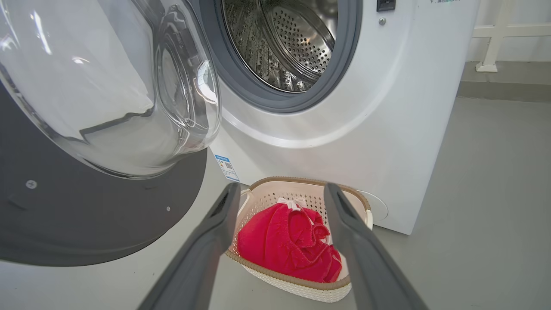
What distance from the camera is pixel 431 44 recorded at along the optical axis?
0.763 feet

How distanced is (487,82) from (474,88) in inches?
1.64

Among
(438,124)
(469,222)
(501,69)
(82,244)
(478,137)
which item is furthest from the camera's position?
(501,69)

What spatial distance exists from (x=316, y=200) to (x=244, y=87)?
1.014 ft

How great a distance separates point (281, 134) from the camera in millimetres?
498

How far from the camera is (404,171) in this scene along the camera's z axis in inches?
13.96

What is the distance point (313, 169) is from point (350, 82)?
0.709ft

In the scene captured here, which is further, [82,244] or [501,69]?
[501,69]

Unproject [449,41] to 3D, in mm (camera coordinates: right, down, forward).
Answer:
(190, -122, 222)

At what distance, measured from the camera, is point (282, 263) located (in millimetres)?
394

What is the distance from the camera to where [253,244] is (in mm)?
416

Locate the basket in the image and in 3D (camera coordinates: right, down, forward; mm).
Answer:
[301,283], at (43, 206, 329)

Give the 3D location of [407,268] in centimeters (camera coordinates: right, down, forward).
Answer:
(25.7, 22.3, 40.1)

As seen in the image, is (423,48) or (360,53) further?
(360,53)

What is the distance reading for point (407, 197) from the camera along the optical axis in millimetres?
385

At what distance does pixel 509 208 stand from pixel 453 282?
233mm

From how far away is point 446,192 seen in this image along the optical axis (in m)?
0.51

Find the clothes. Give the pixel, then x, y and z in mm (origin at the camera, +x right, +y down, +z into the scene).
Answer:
[280, 245], at (11, 173, 395)

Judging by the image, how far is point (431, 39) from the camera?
9.05 inches
